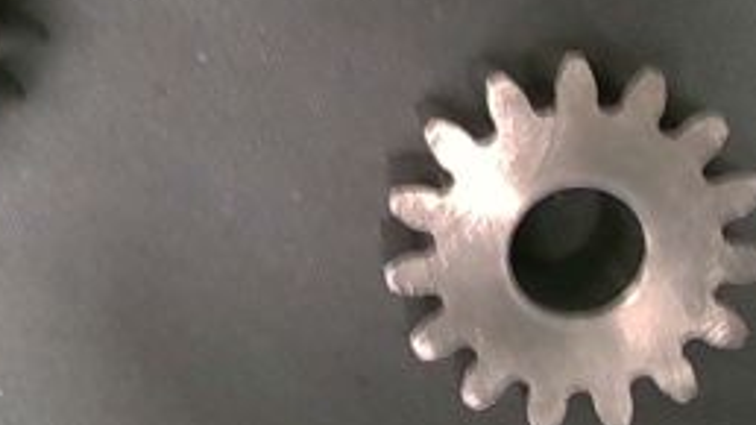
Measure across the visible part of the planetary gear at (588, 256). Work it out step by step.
Actual size ~ 3.6 cm
Edges: (436, 120), (685, 343)
Apparent size = sqrt((685 - 436)**2 + (343 - 120)**2) = 334 px
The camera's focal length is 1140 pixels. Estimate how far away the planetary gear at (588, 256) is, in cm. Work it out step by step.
Depth = focal length * actual size / apparent size = 1140 * 3.6 / 334 = 12.3 cm
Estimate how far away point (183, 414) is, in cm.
14.8
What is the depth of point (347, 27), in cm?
14.1
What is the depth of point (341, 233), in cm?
14.4
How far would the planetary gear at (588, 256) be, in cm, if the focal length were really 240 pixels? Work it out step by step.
Depth = focal length * actual size / apparent size = 240 * 3.6 / 334 = 2.6 cm
